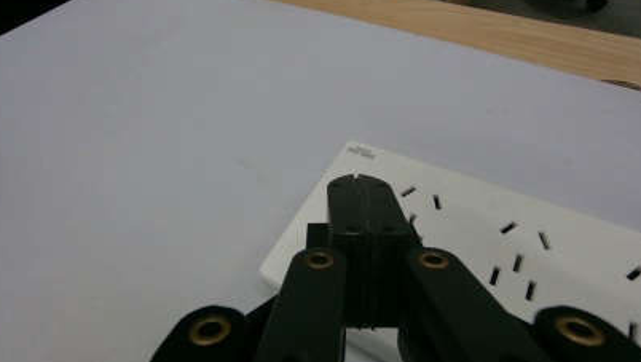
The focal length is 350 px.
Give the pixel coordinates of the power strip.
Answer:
[499,230]

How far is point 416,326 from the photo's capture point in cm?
6.9

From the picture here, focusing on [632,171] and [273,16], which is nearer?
[632,171]

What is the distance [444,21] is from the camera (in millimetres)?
324

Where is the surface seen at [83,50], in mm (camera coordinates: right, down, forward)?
(-232, -128, 341)

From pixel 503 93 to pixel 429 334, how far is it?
212 millimetres

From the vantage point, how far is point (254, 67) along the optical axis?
0.281 meters

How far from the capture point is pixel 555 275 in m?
0.128

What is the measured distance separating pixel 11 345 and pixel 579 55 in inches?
16.15

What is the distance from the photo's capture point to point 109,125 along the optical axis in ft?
0.858

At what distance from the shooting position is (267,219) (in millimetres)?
190

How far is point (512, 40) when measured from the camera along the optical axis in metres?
0.293

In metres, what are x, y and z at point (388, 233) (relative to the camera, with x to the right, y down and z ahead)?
(0.015, 0.012, 0.077)

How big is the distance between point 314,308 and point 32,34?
48.1 centimetres

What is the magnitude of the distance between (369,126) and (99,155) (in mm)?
186

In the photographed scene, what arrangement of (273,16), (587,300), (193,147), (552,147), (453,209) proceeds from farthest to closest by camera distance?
(273,16), (193,147), (552,147), (453,209), (587,300)

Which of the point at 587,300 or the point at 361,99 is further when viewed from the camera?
the point at 361,99

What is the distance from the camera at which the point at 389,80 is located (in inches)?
9.79
